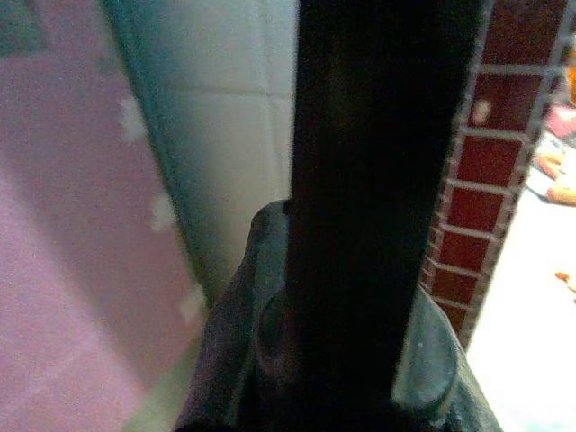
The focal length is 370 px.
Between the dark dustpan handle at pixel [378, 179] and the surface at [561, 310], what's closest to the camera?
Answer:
The dark dustpan handle at pixel [378, 179]
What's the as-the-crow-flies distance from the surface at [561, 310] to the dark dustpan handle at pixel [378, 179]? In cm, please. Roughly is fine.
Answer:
112cm
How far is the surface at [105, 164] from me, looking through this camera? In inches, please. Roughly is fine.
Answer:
13in
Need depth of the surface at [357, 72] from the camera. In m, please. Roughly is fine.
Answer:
0.05m
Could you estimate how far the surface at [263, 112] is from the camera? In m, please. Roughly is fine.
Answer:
0.40m
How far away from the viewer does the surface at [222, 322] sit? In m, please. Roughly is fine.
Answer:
0.06m
